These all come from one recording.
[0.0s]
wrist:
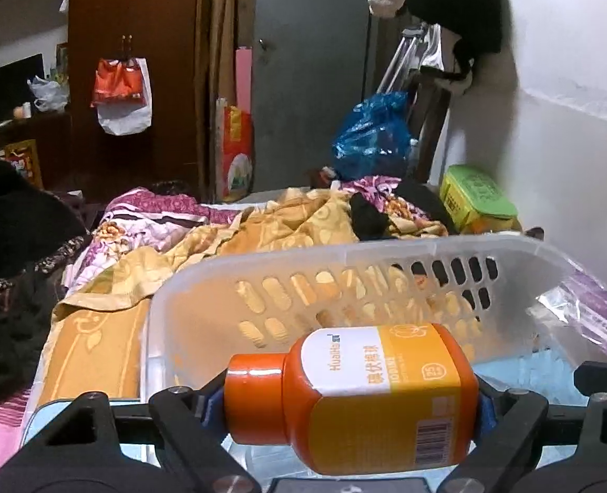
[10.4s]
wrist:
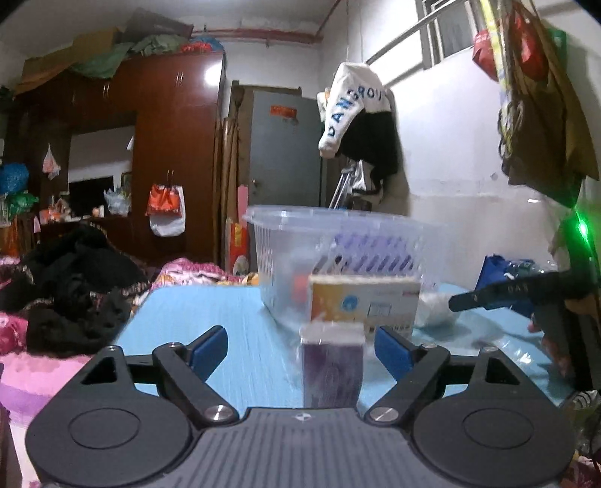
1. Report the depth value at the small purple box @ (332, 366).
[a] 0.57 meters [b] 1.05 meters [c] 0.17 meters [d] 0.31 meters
[c] 0.17 meters
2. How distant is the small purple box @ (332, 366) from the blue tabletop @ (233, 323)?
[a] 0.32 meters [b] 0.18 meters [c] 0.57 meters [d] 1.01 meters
[b] 0.18 meters
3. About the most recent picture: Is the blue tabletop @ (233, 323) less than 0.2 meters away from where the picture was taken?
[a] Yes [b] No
[b] No
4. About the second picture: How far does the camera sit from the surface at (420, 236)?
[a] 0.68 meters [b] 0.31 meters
[b] 0.31 meters
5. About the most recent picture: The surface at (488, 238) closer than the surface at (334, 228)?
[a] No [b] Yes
[a] No
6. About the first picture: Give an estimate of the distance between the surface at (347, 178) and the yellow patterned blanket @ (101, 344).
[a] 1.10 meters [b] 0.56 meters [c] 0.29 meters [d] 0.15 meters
[a] 1.10 meters
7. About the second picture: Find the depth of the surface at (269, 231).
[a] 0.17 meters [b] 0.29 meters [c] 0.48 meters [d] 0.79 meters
[b] 0.29 meters
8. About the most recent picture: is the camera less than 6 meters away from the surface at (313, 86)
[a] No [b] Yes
[b] Yes
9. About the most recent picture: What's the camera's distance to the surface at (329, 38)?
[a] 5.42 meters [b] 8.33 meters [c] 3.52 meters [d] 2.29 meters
[d] 2.29 meters
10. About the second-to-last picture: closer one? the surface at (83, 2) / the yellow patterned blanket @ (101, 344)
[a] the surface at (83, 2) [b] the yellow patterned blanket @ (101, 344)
[b] the yellow patterned blanket @ (101, 344)
